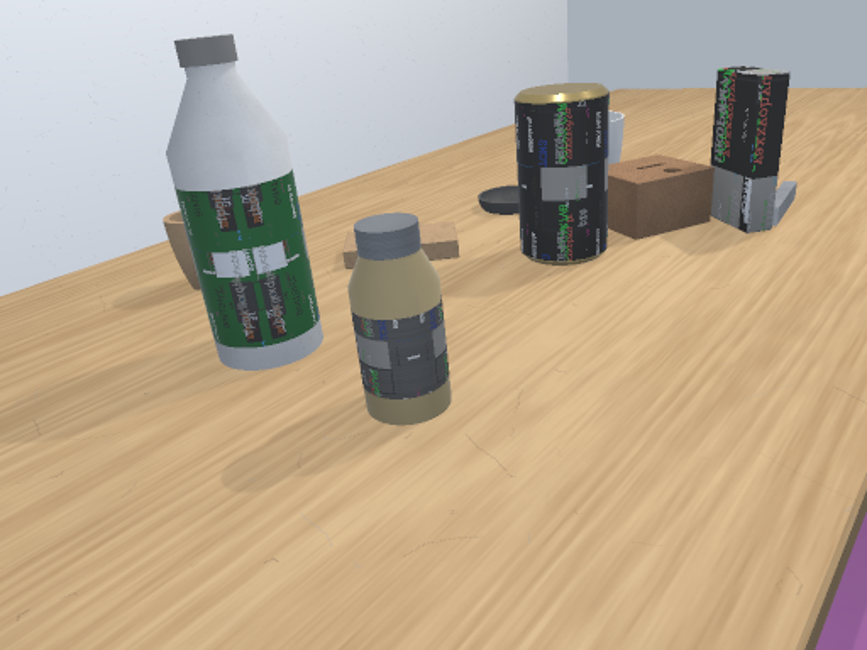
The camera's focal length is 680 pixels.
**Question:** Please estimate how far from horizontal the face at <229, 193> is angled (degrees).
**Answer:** 89

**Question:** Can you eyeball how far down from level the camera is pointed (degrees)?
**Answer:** 25

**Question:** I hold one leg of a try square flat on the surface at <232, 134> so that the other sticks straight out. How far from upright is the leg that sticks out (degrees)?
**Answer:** 61

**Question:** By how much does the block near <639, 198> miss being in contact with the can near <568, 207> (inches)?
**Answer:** 1

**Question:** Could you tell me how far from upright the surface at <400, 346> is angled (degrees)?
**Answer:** 0

